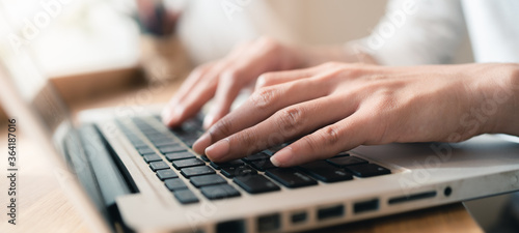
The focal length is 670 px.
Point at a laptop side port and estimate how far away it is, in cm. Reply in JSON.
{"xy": [412, 197], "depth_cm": 33.2}
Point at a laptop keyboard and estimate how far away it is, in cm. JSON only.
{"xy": [234, 171], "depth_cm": 36.7}
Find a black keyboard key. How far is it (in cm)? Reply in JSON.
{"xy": [326, 172], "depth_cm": 35.4}
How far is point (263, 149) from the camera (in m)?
0.407
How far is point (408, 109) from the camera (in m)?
0.395
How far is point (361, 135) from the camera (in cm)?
38.9
